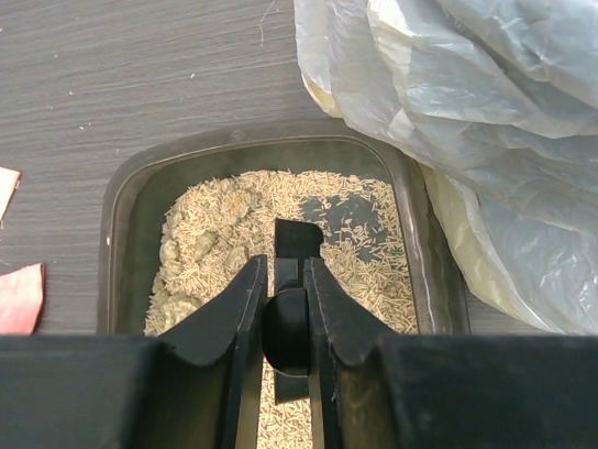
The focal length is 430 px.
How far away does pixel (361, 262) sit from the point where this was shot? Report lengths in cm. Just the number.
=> 35.3
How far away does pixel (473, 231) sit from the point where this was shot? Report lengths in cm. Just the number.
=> 23.9
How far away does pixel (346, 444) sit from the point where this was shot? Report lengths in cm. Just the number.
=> 6.1
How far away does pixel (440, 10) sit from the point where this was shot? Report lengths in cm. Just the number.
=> 11.0
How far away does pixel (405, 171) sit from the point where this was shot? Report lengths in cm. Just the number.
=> 25.5
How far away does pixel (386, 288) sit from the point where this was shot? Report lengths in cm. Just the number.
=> 34.0
